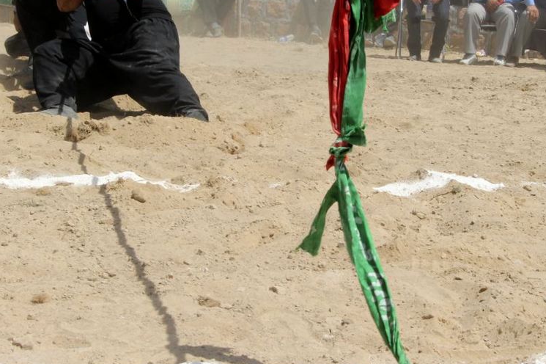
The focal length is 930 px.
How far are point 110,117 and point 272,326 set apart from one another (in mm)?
3016

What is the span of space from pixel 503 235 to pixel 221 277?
1.29 m

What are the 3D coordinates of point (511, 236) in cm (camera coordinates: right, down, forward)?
(103, 23, 404)

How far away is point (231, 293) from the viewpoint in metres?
3.42

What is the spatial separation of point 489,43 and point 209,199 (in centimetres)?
727

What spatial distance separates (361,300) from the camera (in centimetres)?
340

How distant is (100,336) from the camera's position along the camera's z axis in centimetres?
309

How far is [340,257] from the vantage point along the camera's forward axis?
3.78m

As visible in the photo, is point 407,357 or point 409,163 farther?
point 409,163

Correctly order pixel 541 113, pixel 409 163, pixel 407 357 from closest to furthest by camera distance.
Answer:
pixel 407 357
pixel 409 163
pixel 541 113

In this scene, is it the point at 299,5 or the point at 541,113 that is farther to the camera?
the point at 299,5

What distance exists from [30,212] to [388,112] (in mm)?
2964

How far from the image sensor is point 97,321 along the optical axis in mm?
3203

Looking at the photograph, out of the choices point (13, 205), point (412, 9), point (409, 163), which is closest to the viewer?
point (13, 205)

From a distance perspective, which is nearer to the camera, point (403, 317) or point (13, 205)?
point (403, 317)

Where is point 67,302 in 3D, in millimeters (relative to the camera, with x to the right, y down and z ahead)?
(-733, 430, 3339)

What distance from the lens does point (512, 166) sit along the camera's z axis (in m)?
5.19

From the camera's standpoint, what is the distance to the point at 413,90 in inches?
286

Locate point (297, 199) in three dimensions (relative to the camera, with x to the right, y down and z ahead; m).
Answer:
(0.12, 0.08, 4.43)

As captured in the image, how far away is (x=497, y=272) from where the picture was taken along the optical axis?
366cm

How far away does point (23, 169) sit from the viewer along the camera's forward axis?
4784 mm

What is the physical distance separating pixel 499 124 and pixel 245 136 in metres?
1.78

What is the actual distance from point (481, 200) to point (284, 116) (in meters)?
2.00
